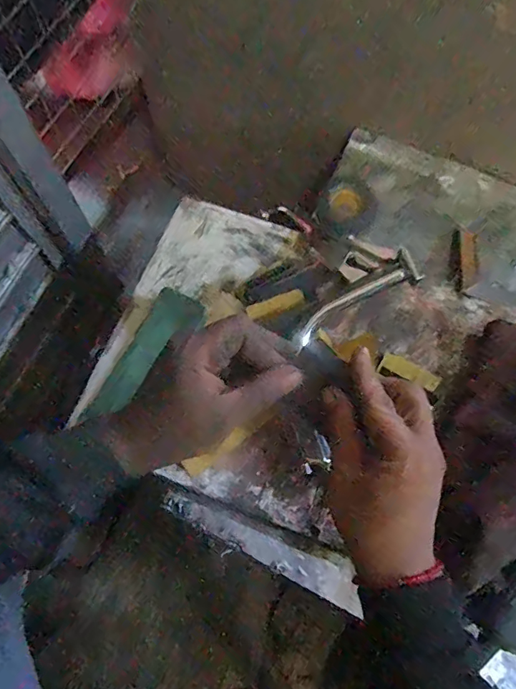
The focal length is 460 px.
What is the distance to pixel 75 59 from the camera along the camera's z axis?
2.832 feet

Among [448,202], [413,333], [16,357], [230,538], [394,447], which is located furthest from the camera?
[16,357]

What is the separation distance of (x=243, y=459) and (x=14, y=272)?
45.5 centimetres

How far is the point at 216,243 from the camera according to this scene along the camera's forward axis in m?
0.619

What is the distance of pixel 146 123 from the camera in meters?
1.067

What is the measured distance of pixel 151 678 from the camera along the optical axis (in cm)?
40.4

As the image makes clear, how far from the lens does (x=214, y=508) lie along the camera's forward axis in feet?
1.609

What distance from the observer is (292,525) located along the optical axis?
1.598 ft

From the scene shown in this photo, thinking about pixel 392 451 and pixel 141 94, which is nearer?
pixel 392 451

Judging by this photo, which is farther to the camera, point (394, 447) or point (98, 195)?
point (98, 195)

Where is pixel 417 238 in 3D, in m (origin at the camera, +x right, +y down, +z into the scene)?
(0.212, -0.136, 0.634)

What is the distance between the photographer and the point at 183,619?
1.429 feet

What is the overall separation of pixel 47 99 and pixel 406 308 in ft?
2.317

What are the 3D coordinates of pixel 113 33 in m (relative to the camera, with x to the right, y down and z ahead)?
(-0.259, -0.552, 0.903)

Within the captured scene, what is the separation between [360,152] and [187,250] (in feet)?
0.944

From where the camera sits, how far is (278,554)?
477 mm

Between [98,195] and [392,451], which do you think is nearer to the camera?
[392,451]

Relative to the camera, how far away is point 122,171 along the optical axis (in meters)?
1.064

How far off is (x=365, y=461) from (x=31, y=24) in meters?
0.841

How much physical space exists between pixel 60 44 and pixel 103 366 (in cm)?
59.1

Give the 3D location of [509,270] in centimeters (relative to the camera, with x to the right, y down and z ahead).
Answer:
(33.1, -9.3, 62.2)

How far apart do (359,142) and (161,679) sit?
0.703 m

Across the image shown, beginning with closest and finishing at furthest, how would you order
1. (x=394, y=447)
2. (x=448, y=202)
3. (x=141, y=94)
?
(x=394, y=447)
(x=448, y=202)
(x=141, y=94)
